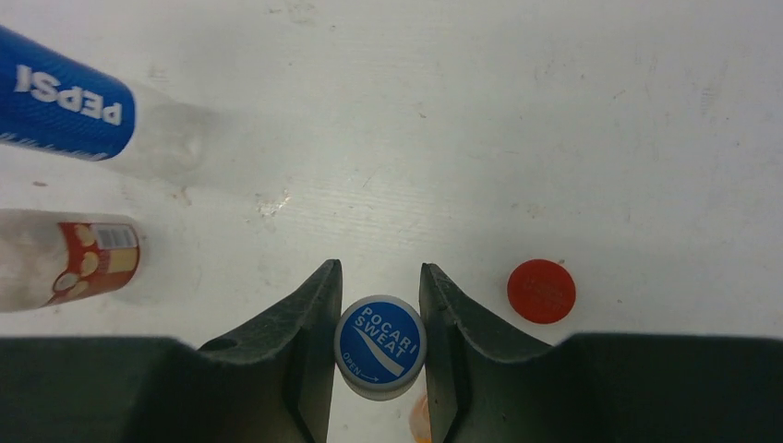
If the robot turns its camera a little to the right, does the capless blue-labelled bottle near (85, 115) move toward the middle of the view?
no
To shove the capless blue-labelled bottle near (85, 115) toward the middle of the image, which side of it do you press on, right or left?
left
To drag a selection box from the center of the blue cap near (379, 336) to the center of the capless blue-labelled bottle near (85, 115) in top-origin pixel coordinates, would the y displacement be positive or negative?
negative
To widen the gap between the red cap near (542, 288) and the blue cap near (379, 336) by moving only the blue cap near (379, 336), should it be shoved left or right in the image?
left
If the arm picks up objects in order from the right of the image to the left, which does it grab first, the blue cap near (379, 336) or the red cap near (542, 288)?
the red cap
